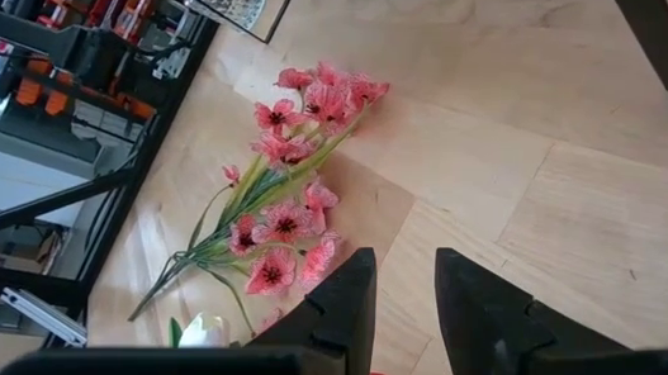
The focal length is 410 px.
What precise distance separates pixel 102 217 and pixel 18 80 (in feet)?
6.831

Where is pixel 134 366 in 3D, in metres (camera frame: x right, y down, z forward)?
(-0.017, 0.016, 0.036)

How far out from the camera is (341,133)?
25.5 centimetres

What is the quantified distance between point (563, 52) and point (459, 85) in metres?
0.054

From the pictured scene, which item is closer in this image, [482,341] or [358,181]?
[482,341]

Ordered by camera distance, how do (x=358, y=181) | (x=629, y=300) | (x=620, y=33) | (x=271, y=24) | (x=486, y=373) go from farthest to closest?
1. (x=271, y=24)
2. (x=358, y=181)
3. (x=620, y=33)
4. (x=629, y=300)
5. (x=486, y=373)

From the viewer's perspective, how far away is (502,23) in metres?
0.205

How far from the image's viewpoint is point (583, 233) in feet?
0.461

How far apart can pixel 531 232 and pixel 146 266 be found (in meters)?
0.487

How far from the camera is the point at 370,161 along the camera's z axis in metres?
0.249

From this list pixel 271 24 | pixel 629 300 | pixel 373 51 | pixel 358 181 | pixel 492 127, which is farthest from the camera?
pixel 271 24

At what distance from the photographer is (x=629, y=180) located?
13.5 centimetres

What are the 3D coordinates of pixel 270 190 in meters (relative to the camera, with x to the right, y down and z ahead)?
(-0.045, 0.002, 0.301)

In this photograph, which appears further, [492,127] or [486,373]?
[492,127]

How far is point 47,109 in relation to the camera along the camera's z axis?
2.361 meters

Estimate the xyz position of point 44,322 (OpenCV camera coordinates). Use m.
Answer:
(-0.428, 0.201, 0.632)

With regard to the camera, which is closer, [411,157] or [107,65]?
[411,157]

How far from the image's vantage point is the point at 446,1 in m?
0.245

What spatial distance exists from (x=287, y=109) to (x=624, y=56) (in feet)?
0.776

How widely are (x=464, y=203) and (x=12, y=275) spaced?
0.739 m

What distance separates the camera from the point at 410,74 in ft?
0.817

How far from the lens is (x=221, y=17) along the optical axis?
0.494 m
